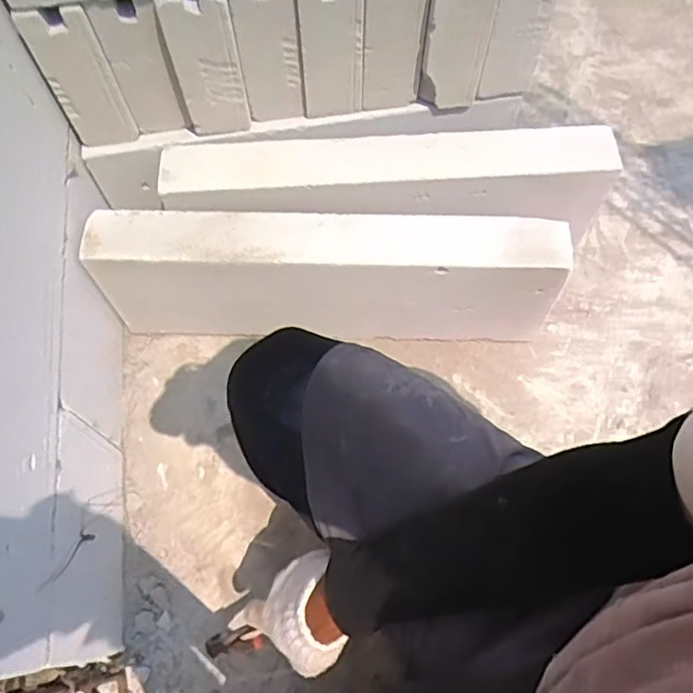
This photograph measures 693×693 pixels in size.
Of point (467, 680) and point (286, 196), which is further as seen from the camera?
point (286, 196)

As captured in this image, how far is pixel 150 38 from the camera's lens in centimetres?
66.7

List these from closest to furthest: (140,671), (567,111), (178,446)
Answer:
1. (140,671)
2. (178,446)
3. (567,111)

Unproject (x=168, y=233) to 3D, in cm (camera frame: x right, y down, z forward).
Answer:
(-21.3, -13.4, 74.2)

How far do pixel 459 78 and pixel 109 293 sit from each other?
20.21 inches

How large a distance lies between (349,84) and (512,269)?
30.0 centimetres

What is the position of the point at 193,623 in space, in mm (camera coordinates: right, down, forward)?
(-189, 341, 765)

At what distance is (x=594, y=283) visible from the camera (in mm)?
940

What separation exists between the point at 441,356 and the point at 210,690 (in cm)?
52.0

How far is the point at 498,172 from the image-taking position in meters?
0.776

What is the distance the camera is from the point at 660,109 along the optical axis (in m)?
1.081

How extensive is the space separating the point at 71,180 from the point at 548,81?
0.805 metres

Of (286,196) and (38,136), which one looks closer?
(38,136)

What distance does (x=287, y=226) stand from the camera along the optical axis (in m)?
0.741

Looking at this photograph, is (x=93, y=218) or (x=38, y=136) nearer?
(x=38, y=136)

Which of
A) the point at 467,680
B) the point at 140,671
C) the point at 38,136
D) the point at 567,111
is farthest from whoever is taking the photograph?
the point at 567,111

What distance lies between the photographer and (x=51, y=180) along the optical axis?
27.50 inches

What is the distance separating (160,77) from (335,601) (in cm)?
59.9

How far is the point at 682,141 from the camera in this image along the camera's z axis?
1.049 metres

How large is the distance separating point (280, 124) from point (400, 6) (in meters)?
0.203

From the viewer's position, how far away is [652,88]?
3.610ft

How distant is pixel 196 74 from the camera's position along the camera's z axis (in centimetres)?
70.8

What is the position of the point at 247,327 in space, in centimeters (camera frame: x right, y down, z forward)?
(-13.9, -2.7, 87.4)
